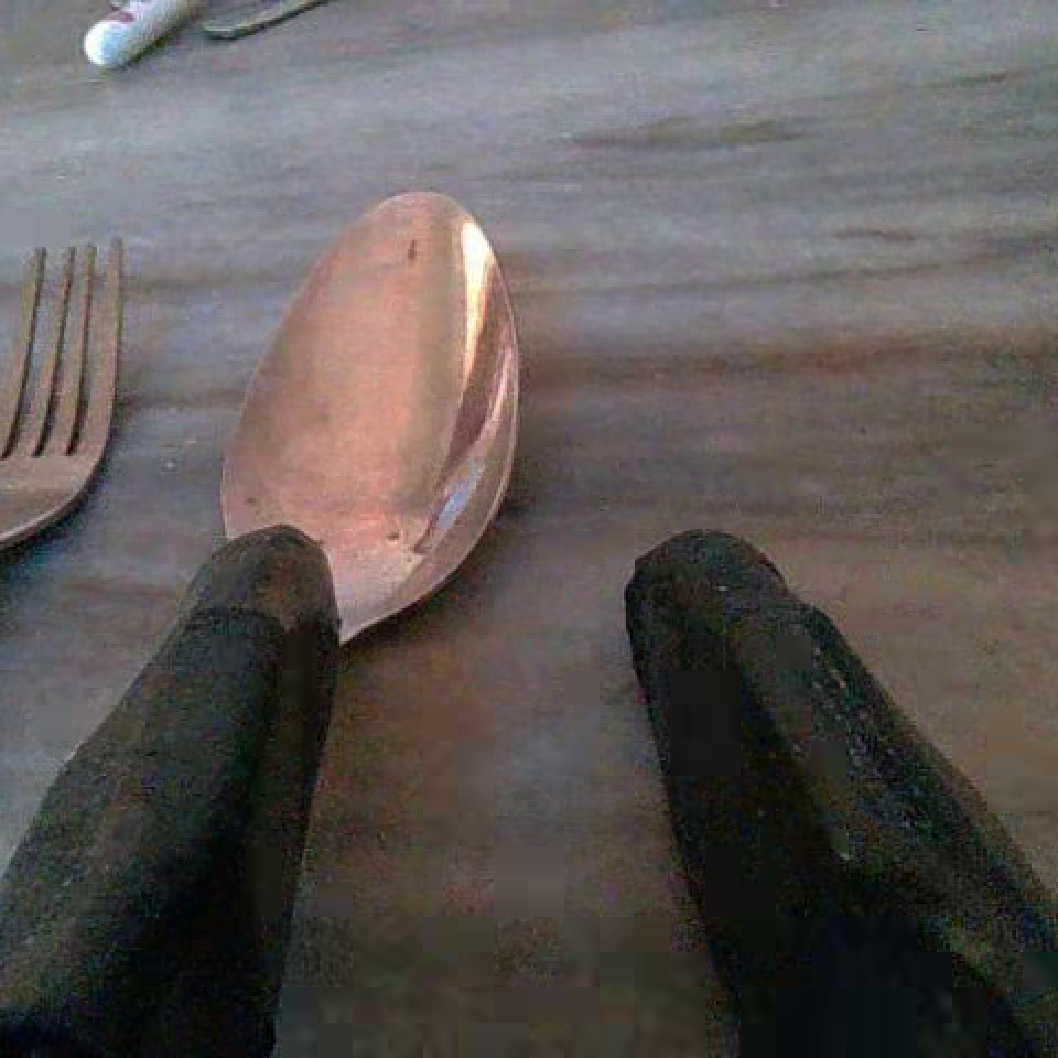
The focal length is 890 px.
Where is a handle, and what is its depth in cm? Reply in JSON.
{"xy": [816, 805], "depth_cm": 6.3}
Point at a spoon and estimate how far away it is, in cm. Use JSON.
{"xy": [347, 452], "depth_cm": 12.5}
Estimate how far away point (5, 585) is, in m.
0.120
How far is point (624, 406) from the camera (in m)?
0.125
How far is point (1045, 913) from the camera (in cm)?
5.7
